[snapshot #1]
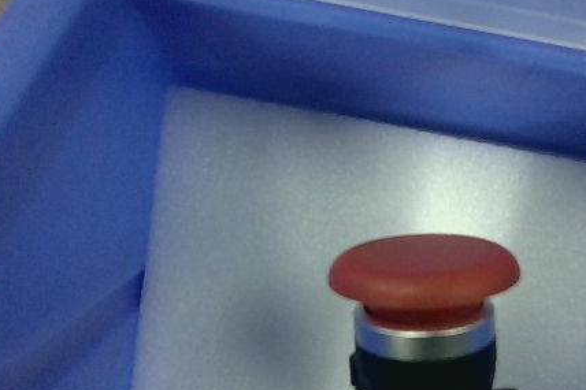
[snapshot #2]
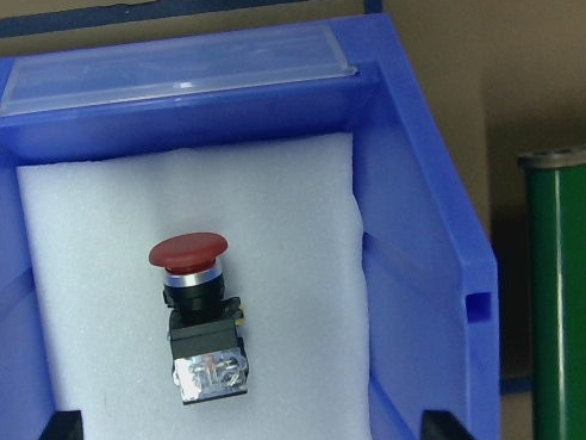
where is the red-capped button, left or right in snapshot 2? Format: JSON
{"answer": "left"}

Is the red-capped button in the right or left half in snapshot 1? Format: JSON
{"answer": "right"}

